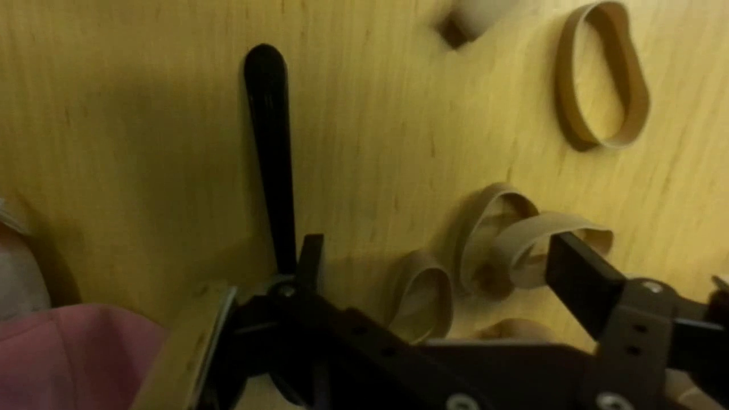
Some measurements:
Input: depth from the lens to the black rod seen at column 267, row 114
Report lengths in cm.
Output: 16.4
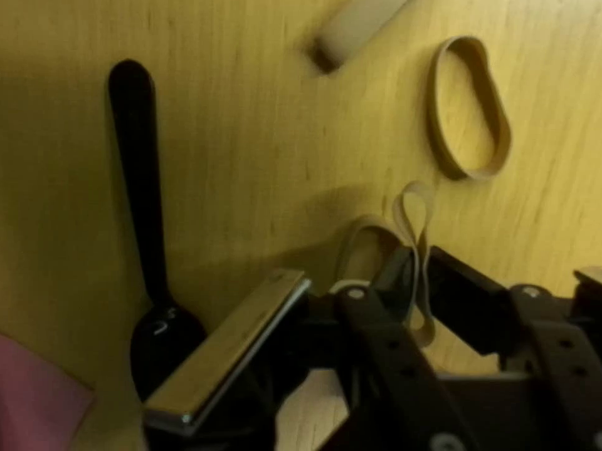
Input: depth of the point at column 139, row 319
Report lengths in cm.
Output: 20.5
